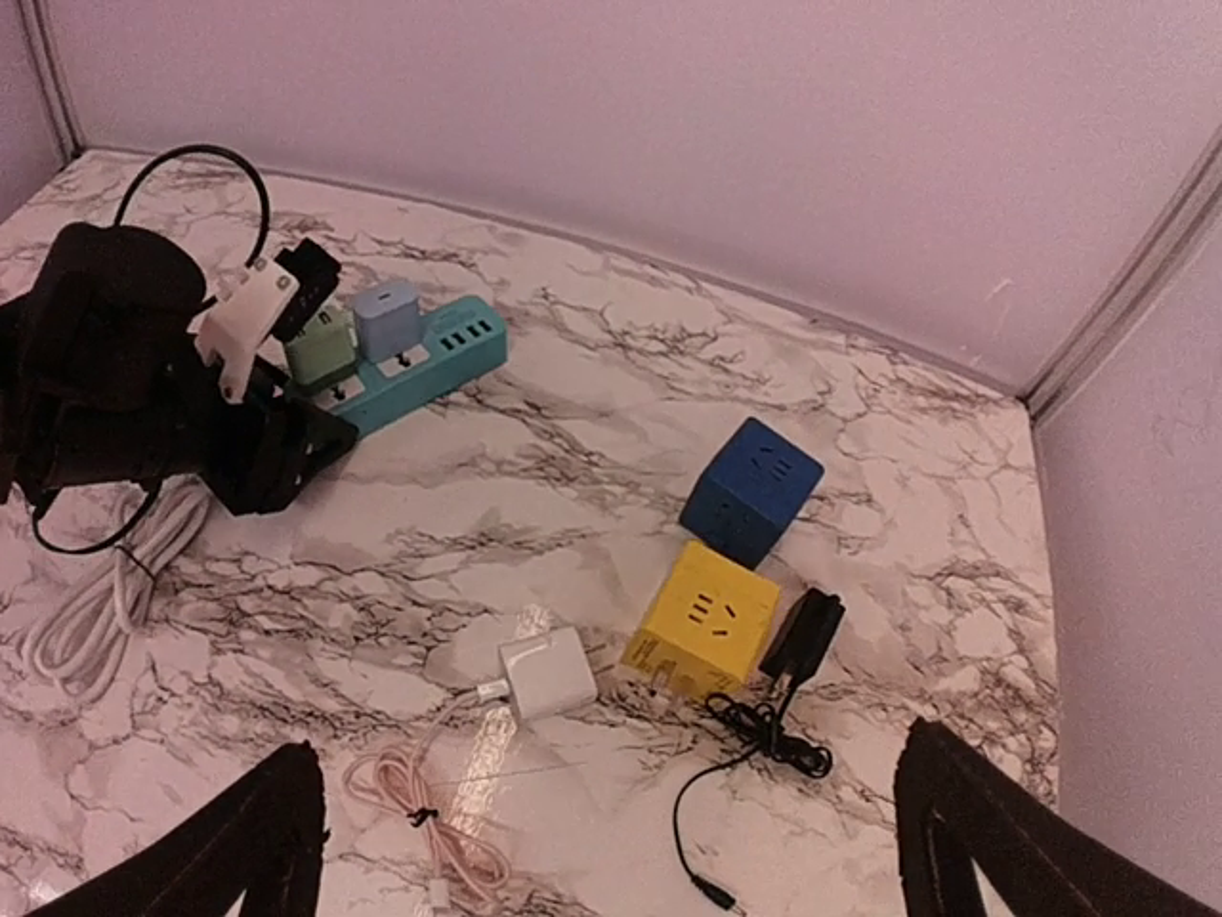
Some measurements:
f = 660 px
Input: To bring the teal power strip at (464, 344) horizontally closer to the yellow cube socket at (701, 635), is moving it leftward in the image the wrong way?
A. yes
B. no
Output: A
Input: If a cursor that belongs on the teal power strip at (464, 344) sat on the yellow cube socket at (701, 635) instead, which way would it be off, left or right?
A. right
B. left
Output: A
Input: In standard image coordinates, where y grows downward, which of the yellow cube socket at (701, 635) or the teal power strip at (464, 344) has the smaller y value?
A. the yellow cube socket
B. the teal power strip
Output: B
